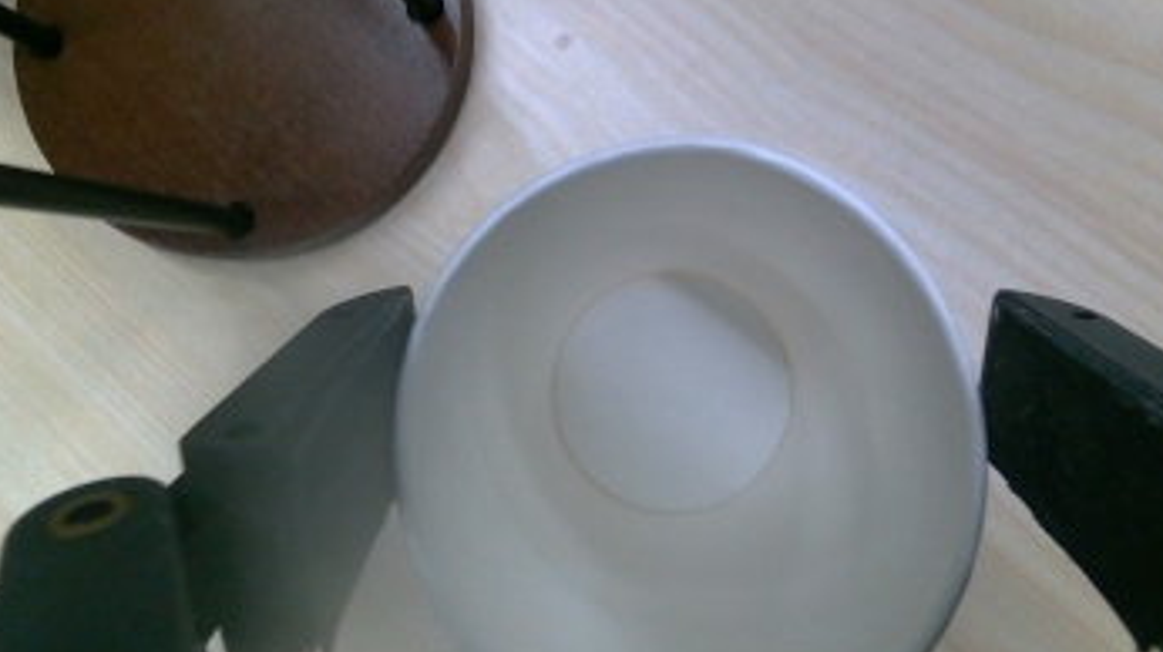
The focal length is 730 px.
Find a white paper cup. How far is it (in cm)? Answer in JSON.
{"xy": [690, 448], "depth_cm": 12.5}
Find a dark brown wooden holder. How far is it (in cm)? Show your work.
Position in the image: (247, 85)
Opposite edges: (18, 67), (468, 67)
Span in the image = 468 - 18 = 450 px
True span ≈ 10.6 cm
Distance = focal length * true span / span in the image = 730 * 10.6 / 450 = 17.2 cm
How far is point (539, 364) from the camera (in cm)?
11.8
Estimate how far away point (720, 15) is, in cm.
17.0
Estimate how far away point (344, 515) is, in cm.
7.5
